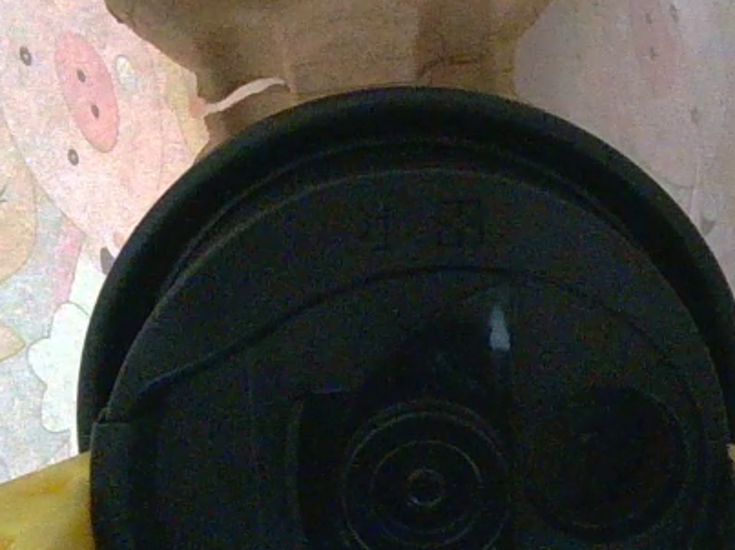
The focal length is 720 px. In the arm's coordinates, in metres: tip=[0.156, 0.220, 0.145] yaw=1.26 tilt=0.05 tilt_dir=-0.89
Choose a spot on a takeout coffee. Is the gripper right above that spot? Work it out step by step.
Takeout coffee: at (422, 419)
Spot straight below the gripper: (415, 488)
Gap right in the picture ≈ 0.001 m
Gap up in the picture ≈ 0.020 m
Picture right, in the arm's axes = (cos(yaw), sin(yaw)) = (cos(1.26), sin(1.26)) = (0.306, 0.952)
Picture up, in the arm's axes = (-sin(yaw), cos(yaw)) = (-0.952, 0.306)
Move = gap right × picture right + gap up × picture up = 0.001 × (0.306, 0.952) + 0.020 × (-0.952, 0.306) = (-0.019, 0.007) m
New position = tip + move = (0.156, 0.220) + (-0.019, 0.007) = (0.137, 0.227) m
Distance to move = √((-0.019)² + 0.007²) = 0.02025 m
Lined up (within 0.02 m)? 0.02025 ≥ 0.02, so no
